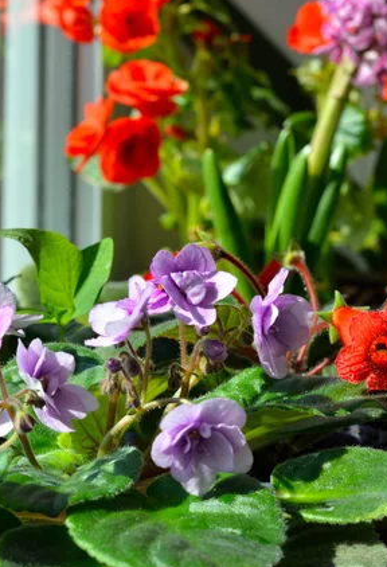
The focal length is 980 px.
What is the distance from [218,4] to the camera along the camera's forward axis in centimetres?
133

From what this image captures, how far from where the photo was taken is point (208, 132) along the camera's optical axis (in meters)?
1.30

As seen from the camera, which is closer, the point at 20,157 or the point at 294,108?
the point at 20,157

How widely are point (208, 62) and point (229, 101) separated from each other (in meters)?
0.09

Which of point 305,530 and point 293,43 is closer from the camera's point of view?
point 305,530

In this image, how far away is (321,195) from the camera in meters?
1.05

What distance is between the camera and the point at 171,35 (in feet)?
4.12

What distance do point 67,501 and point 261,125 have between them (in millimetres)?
1203

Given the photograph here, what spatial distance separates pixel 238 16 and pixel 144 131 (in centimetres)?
68

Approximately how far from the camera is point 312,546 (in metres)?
0.42

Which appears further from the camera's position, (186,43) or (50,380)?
(186,43)

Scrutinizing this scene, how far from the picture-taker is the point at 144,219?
1.49m

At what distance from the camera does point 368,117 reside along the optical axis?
1.35 meters

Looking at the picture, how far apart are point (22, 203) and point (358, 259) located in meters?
0.67

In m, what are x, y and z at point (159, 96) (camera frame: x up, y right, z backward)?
(0.18, -0.03, -0.96)

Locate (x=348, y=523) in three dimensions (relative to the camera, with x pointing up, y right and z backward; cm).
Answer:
(-10, 7, -42)

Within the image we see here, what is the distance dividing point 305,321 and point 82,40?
698mm

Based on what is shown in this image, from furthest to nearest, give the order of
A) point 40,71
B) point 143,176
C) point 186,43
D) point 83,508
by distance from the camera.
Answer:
point 186,43 → point 40,71 → point 143,176 → point 83,508

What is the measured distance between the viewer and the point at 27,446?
1.40ft

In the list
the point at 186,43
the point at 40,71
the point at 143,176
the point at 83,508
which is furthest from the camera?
the point at 186,43

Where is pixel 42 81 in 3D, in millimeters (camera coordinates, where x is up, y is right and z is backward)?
(256, -191, -1238)

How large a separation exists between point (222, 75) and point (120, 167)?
0.40 meters

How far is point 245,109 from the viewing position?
1.37 meters
